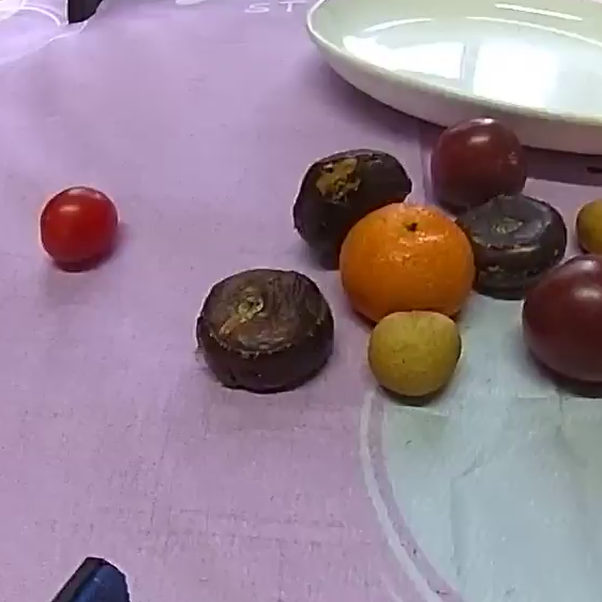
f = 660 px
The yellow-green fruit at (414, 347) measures 26mm across.
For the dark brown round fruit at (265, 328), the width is 41mm.
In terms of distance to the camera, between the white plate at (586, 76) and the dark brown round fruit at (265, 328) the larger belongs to the white plate.
